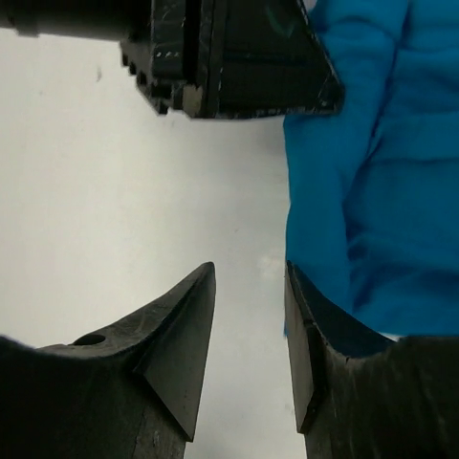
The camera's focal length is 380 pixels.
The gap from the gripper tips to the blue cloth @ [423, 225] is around 10.2 cm.
